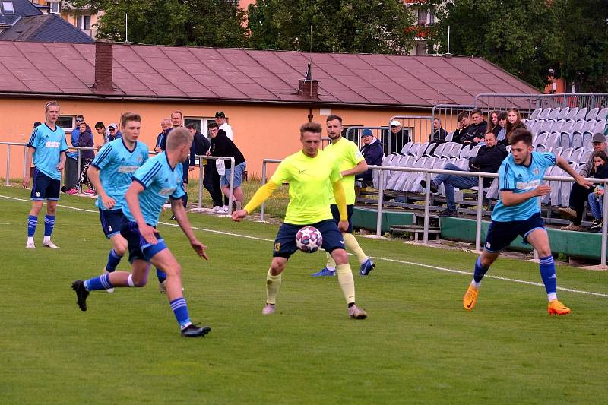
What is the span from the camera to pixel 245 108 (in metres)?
45.0

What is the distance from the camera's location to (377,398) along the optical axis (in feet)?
23.3

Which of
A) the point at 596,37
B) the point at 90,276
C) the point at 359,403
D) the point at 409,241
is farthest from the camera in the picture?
the point at 596,37

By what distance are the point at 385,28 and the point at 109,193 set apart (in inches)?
2308

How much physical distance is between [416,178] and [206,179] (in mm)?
5602

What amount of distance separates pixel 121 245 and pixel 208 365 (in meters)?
3.44

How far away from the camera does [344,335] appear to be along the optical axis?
9.34 meters

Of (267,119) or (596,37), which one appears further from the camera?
(596,37)

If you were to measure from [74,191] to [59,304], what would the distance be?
18765 mm

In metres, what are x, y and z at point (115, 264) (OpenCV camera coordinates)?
(-1.94, 0.63, 11.05)

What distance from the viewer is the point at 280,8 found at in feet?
218

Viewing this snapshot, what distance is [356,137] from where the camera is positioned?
31.4m

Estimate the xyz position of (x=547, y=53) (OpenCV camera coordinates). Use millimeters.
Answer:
(16652, -10184, 73750)

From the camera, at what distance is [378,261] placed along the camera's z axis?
15867 millimetres

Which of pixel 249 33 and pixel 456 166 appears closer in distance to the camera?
pixel 456 166

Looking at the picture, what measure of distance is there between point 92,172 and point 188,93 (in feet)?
107

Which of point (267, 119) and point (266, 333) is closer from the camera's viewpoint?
point (266, 333)

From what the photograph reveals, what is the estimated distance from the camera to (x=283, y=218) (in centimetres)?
2316

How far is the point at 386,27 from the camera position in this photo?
68750 millimetres

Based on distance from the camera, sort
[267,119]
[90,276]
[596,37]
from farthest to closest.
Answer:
1. [596,37]
2. [267,119]
3. [90,276]

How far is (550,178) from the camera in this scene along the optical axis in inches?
634

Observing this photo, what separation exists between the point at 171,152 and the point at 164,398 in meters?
2.53

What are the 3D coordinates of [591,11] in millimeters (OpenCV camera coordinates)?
(15149, -10086, 56812)
